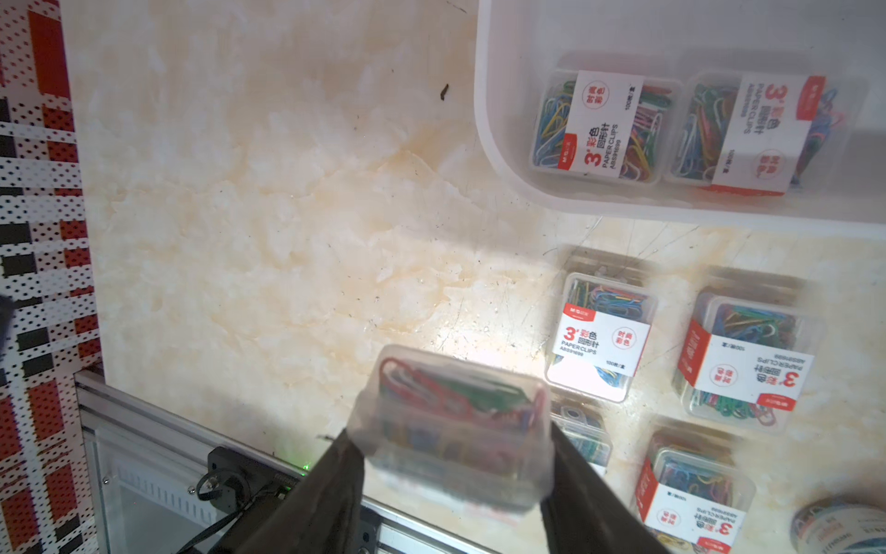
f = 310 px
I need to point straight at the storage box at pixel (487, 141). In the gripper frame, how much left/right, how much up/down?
0.7 inches to the right, 2.9 inches up
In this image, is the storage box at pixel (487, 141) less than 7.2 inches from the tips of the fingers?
Yes
